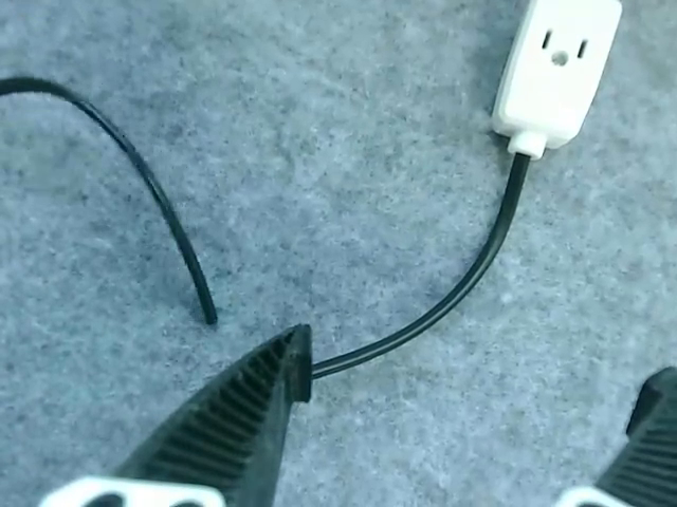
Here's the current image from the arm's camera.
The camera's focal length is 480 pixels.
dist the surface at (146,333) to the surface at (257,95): 0.091 metres
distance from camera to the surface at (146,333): 0.155 metres
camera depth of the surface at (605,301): 0.168 metres
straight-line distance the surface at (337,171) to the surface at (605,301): 0.105 metres
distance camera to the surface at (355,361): 0.155 metres
